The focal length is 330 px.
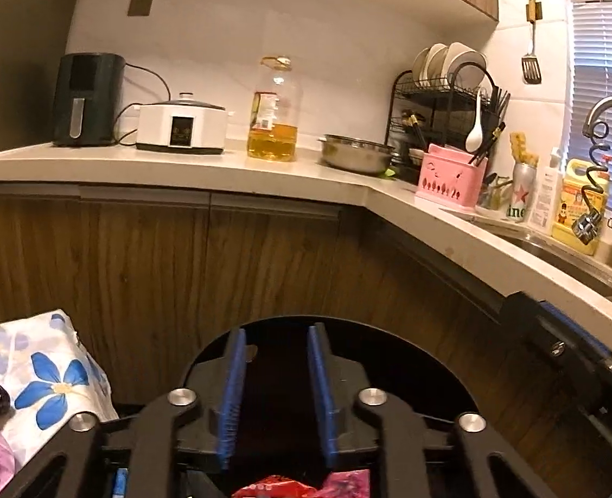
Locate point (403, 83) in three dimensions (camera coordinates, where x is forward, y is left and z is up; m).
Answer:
(1.202, -0.412, 0.678)

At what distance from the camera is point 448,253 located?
0.454 m

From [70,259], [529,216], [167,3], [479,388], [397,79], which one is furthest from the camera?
[397,79]

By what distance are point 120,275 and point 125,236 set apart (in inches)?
3.74

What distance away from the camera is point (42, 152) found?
0.604 m

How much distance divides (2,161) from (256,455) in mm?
759

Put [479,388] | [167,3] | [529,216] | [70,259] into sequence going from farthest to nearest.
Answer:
[167,3]
[529,216]
[70,259]
[479,388]

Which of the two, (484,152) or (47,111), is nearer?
(484,152)

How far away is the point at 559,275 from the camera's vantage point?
1.010 feet

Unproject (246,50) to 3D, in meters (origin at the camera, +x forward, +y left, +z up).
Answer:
(1.041, 0.205, 0.726)

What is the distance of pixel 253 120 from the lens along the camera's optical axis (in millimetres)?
967

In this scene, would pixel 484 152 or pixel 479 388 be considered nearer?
pixel 479 388

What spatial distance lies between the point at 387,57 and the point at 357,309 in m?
1.051

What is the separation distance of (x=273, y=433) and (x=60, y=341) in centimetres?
26.7

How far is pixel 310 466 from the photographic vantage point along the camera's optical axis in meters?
0.354

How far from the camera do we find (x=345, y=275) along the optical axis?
2.616 feet

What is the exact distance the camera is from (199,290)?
72.5 cm

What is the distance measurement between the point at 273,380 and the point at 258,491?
0.526ft

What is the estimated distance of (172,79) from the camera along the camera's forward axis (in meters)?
0.997

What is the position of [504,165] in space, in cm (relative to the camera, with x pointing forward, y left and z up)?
(96.0, -68.5, 28.3)

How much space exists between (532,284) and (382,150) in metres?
0.838

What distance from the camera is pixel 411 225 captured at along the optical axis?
0.549 metres
